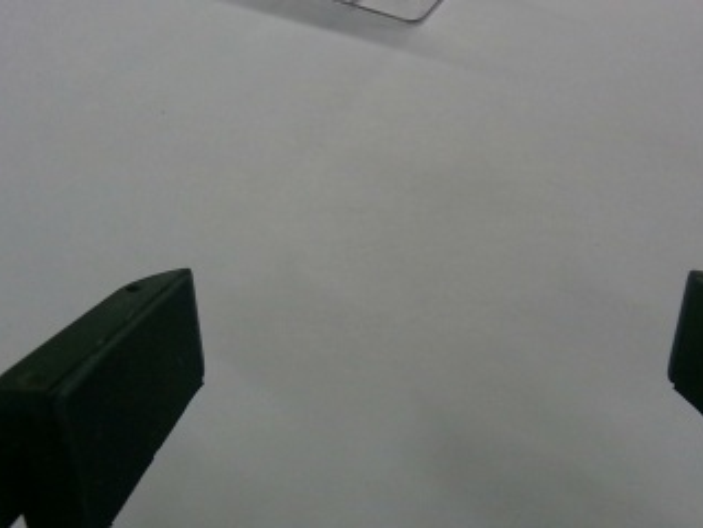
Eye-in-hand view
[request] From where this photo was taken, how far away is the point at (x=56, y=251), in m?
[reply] 0.214 m.
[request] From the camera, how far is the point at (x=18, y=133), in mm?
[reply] 255 mm.
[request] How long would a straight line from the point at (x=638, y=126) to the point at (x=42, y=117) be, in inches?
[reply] 11.6 in.
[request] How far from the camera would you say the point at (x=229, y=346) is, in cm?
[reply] 18.1 cm.
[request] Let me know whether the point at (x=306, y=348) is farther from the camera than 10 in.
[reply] No.
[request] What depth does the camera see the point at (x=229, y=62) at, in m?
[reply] 0.260 m.
